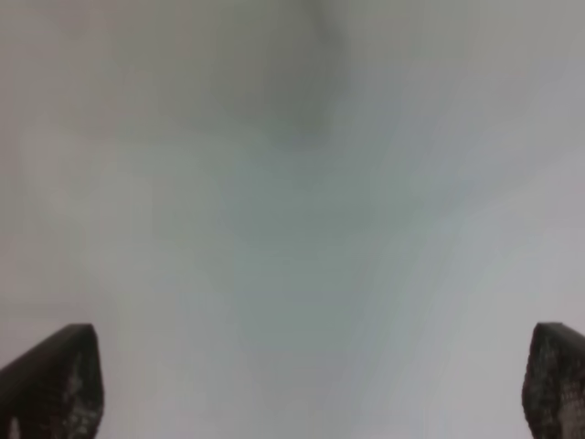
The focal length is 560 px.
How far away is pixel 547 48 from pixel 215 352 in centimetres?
20.8

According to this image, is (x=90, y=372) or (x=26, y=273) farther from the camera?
(x=26, y=273)

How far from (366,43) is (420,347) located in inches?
5.79

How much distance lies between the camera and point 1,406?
0.09 metres

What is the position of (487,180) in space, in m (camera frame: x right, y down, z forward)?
(0.087, -0.018, 0.253)

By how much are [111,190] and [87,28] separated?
7.2cm

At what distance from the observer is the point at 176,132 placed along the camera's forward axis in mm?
254

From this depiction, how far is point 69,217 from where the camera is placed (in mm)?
270

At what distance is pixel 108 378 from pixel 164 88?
15.2 cm

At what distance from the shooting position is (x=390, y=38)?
23.8 centimetres

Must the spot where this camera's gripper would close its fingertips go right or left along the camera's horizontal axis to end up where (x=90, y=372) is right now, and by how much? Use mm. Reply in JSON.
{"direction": "left", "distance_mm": 47}

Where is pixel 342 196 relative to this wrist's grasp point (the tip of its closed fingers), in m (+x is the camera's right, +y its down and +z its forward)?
(0.020, -0.041, 0.139)

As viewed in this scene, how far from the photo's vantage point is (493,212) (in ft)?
0.84

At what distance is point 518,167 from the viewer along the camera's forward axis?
0.823ft

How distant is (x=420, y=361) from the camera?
0.917ft

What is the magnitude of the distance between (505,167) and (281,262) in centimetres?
11.2

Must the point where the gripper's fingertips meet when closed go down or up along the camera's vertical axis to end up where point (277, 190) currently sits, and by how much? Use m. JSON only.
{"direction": "up", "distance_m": 0.044}

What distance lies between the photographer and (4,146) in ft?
0.86

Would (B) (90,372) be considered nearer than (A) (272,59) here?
Yes

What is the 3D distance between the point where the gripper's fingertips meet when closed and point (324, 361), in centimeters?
16.8

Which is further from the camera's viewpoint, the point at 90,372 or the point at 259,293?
the point at 259,293

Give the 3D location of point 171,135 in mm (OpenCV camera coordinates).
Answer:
(-56, -39, 255)

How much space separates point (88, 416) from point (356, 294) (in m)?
0.17

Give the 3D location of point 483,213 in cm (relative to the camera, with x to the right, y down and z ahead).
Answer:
(8.7, -0.3, 25.7)

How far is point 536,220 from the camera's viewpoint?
0.843 feet
